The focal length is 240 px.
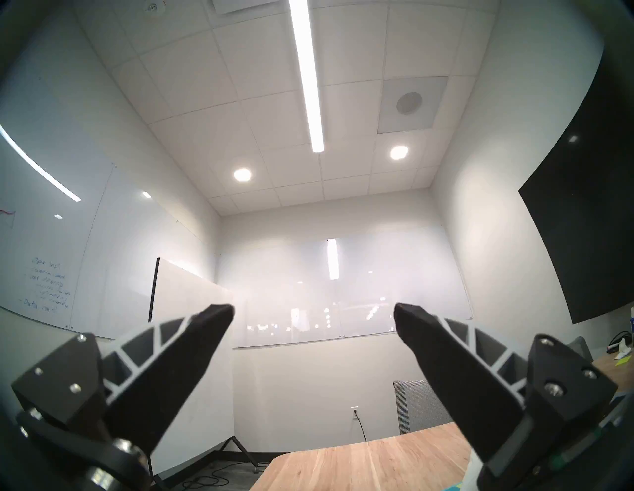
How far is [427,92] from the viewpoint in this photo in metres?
2.01

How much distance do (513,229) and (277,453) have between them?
10.045 feet

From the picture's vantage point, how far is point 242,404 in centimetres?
243.0

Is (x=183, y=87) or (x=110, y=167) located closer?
(x=110, y=167)

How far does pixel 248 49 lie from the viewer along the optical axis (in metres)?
1.57

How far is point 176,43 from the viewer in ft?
4.69

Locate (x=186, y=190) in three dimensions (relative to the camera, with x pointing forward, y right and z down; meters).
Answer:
(2.615, -1.459, -0.607)

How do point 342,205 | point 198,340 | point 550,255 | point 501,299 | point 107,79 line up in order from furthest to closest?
point 342,205 → point 501,299 → point 107,79 → point 550,255 → point 198,340

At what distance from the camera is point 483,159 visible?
6.677 feet

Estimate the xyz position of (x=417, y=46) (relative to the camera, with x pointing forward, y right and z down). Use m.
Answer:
(1.626, 0.792, -1.533)

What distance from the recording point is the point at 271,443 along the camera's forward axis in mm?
2235

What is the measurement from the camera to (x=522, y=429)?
0.04 metres

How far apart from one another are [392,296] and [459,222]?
114.4cm

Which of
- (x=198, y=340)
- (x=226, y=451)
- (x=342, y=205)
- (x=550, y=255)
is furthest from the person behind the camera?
(x=342, y=205)

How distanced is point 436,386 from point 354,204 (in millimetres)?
3359

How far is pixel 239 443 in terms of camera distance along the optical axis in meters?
2.08

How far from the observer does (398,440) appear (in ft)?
2.38

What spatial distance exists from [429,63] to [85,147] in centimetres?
266.4

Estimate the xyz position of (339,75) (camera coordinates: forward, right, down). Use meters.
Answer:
(1.834, 0.192, -1.372)

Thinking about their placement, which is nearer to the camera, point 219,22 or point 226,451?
point 219,22

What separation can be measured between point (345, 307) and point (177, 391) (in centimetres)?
281.1

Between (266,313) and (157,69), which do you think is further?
(266,313)

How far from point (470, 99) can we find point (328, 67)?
1.40 meters
